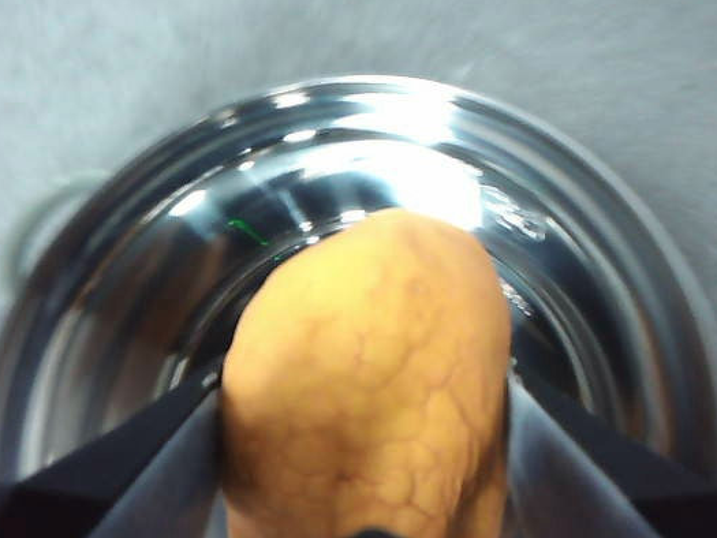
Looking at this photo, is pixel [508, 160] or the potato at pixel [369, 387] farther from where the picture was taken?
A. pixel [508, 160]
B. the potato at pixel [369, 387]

A. pixel [508, 160]

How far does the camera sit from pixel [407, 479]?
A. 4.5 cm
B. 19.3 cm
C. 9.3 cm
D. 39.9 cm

C. 9.3 cm

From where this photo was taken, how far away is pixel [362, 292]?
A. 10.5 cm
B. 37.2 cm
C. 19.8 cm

A. 10.5 cm

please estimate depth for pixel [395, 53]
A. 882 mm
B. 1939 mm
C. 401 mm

C. 401 mm

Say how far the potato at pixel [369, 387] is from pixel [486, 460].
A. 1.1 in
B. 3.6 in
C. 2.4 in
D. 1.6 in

A. 1.1 in

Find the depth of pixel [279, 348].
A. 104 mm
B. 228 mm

A. 104 mm

